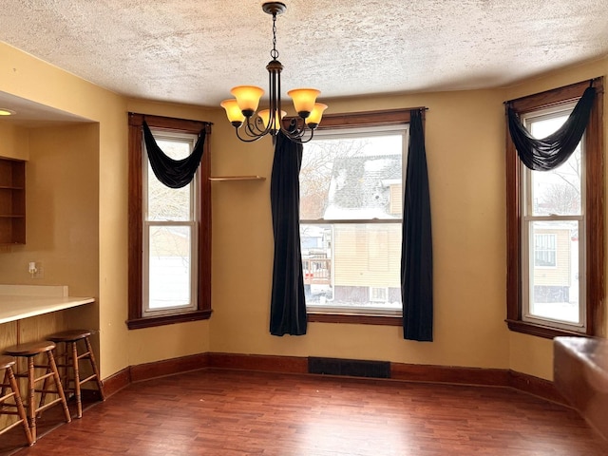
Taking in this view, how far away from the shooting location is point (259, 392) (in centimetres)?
413

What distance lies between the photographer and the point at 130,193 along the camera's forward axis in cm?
441

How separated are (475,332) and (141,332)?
3.19 m

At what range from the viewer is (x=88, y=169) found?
4059 mm

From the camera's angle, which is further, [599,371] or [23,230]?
[23,230]

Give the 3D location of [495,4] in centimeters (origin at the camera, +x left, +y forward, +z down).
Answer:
(-109, 261, -127)

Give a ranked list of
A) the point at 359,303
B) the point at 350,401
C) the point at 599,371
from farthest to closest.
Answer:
the point at 359,303 > the point at 350,401 > the point at 599,371

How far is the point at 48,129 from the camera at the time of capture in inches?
163

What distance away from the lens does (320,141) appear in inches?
185

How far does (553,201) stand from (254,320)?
3026 mm

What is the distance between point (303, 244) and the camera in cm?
473

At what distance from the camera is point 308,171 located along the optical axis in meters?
4.71

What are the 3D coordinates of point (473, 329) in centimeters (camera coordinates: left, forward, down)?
(-158, 429, 94)

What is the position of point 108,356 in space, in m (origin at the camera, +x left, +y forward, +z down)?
(1.76, 4.16, 1.16)

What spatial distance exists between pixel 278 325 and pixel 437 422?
1.77m

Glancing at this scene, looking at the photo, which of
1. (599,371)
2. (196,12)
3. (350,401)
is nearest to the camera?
(599,371)

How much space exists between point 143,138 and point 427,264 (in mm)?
2973

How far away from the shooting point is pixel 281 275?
15.1ft

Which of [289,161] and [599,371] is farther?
[289,161]

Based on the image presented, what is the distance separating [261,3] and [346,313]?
2.99m

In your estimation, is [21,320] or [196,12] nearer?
[196,12]

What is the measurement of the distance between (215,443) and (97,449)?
30.5 inches

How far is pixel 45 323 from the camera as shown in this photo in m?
3.82
